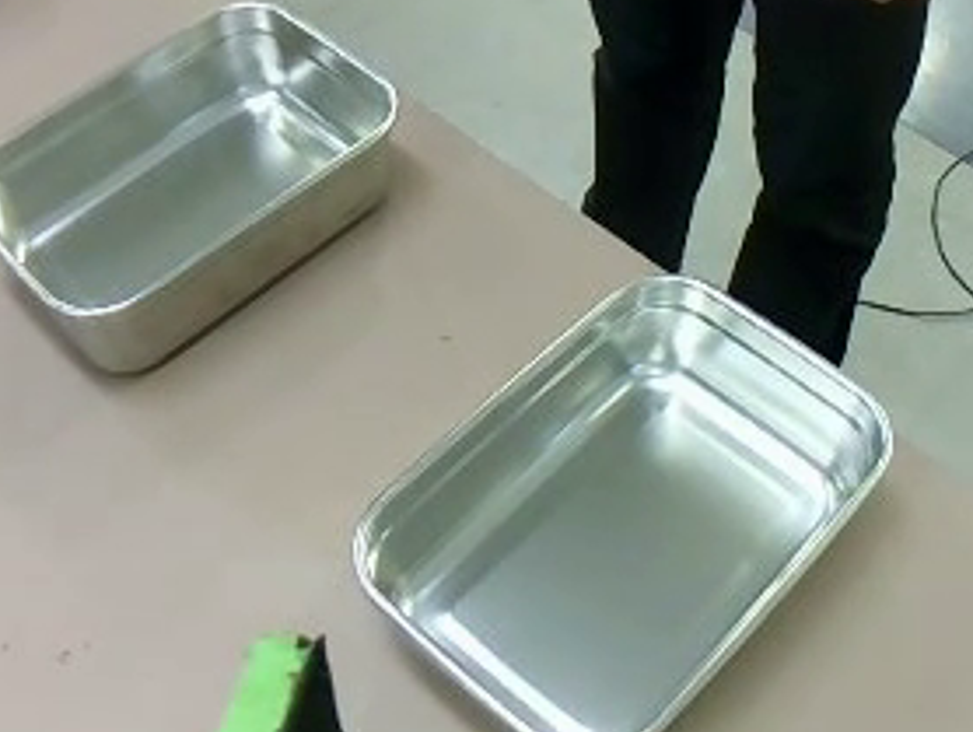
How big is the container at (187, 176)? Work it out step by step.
Real span ≈ 18.7 cm
Opposite edges: (30, 289), (349, 61)
Apparent span = √((349 - 30)² + (289 - 61)²) = 392 px
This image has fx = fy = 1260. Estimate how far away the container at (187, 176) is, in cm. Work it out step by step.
Distance = focal length · real span / apparent span = 1260 · 18.7 / 392 = 60.1 cm
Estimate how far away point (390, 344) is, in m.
0.54
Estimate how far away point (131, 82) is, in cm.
57.0
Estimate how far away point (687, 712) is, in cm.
44.8
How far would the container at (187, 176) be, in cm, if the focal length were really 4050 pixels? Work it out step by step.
Distance = focal length · real span / apparent span = 4050 · 18.7 / 392 = 193.2 cm
